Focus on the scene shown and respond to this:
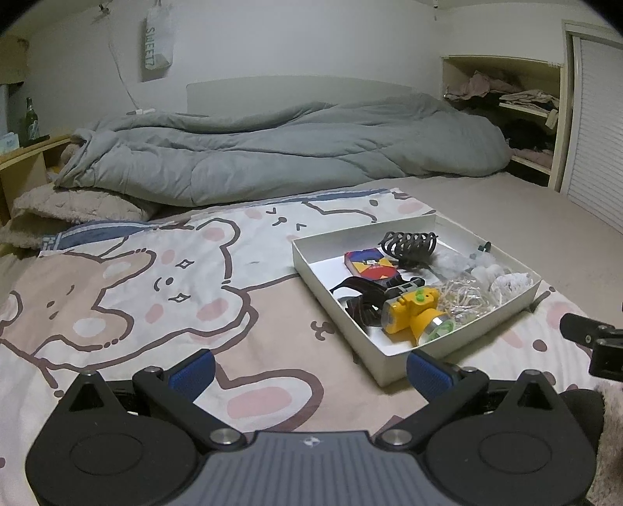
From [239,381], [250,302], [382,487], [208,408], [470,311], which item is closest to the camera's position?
[382,487]

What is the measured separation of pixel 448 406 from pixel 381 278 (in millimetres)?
350

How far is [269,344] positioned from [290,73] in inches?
51.05

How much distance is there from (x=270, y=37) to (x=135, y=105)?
67.6 cm

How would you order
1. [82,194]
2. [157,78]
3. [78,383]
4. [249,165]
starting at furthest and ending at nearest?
[157,78] → [249,165] → [82,194] → [78,383]

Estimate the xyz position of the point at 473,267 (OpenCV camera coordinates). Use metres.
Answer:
(0.261, -0.028, 0.416)

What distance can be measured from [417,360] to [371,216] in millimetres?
572

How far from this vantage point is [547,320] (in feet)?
1.091

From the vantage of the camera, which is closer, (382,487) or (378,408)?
(382,487)

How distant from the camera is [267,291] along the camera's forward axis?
426 millimetres

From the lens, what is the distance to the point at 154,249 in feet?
1.751

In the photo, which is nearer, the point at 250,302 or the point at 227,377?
the point at 227,377

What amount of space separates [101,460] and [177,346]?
1.023 ft

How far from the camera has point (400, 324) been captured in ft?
1.067

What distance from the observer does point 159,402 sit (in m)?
0.071

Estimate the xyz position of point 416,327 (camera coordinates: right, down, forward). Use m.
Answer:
(0.119, 0.048, 0.314)

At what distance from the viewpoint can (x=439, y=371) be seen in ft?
0.345

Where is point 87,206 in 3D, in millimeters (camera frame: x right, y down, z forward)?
(-570, -200, 558)

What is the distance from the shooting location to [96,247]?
0.527m

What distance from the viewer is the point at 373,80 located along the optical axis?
1209mm

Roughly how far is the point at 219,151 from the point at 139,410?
89.2 centimetres

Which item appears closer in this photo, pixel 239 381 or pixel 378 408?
pixel 378 408

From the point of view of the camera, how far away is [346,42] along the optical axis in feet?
3.469
